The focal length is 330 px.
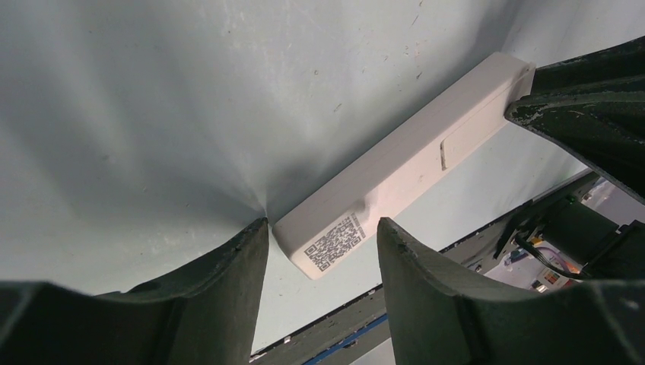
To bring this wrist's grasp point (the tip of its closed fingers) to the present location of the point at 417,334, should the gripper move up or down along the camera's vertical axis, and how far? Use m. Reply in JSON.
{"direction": "down", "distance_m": 0.018}

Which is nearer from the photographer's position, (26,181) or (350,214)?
(26,181)

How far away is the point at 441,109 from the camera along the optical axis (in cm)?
15.8

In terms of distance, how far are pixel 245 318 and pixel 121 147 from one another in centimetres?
6.5

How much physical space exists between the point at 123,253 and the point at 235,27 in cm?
8.9

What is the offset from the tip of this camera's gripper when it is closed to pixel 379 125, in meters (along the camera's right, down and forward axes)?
(0.028, -0.046, 0.006)

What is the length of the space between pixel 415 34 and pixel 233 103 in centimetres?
8.1

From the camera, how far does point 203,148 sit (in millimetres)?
113

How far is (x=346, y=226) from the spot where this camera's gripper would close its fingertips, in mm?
11

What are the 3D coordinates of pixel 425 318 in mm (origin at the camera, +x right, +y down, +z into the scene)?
(23, 31, 74)

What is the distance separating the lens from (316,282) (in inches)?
8.27

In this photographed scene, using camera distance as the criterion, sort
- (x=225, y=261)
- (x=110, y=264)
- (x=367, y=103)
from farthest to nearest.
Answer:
(x=367, y=103) → (x=110, y=264) → (x=225, y=261)

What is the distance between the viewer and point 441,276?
8.0cm

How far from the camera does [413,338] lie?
0.084 meters

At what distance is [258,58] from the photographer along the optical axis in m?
0.105

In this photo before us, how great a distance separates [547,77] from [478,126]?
0.141 ft

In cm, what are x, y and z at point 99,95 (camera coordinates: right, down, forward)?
(-6.1, -2.3, 8.7)

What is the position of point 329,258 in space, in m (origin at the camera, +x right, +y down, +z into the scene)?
(0.002, 0.036, 0.156)

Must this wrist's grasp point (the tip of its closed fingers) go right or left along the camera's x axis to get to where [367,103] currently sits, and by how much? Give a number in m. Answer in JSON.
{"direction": "right", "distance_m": 0.020}

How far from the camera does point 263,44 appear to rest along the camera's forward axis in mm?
103

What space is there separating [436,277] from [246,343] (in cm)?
6.5

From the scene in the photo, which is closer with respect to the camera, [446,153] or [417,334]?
[417,334]

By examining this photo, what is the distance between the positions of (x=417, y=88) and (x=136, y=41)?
4.59 inches

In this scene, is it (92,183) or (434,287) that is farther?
(92,183)

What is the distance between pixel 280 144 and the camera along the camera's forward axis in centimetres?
13.0

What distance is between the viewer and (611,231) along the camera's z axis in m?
0.370

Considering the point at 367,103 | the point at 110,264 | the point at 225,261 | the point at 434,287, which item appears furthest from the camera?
the point at 367,103
